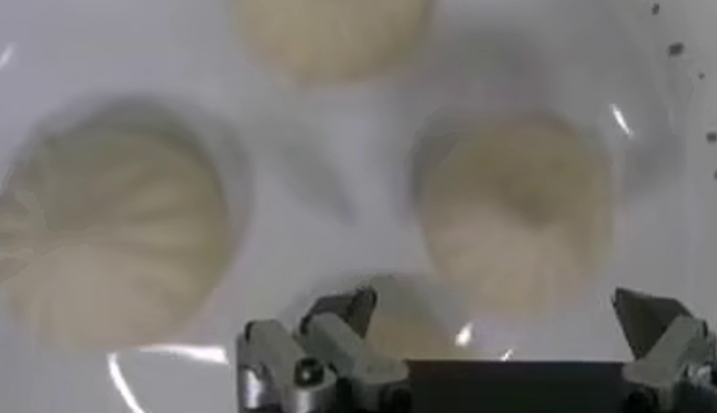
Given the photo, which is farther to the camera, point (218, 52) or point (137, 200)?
point (218, 52)

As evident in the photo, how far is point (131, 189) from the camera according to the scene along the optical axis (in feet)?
0.745

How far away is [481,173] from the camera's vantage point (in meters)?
0.272

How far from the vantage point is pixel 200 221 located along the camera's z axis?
9.33 inches

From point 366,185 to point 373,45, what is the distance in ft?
0.195

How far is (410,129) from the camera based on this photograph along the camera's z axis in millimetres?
272

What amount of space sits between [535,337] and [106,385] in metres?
0.174

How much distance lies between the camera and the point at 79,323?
8.93 inches

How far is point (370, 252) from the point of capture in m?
0.274

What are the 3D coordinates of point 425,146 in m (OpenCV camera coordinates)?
(0.029, -0.026, 0.272)

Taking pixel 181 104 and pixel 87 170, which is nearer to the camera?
pixel 87 170

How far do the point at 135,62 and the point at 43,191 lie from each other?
2.60 inches

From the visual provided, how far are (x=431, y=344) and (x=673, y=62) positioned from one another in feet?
0.578

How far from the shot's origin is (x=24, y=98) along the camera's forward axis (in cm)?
25.9

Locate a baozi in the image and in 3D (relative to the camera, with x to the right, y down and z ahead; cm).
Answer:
(514, 206), at (6.8, 0.0, 27.3)

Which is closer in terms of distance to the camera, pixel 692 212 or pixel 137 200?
pixel 137 200

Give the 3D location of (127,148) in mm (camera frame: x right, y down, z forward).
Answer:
(-79, -21, 237)

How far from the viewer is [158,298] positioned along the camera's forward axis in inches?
9.02
